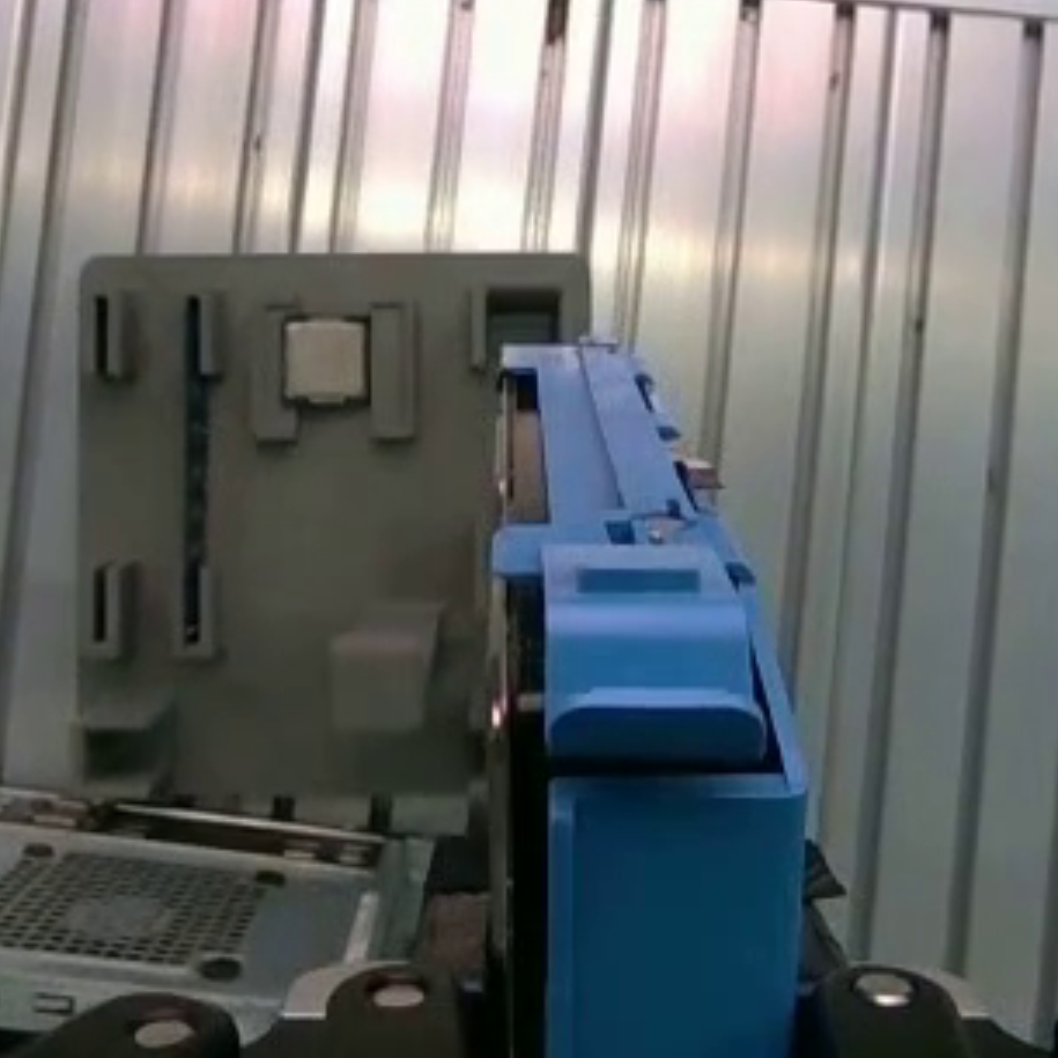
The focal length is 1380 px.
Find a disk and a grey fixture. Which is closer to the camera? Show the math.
Disk: at (629, 702), depth ≈ 10.6 cm
Grey fixture: at (331, 529), depth ≈ 55.6 cm
Comparison: 10.6 < 55.6
Answer: disk
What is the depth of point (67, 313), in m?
0.57
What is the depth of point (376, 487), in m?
0.56
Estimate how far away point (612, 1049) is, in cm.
11.2
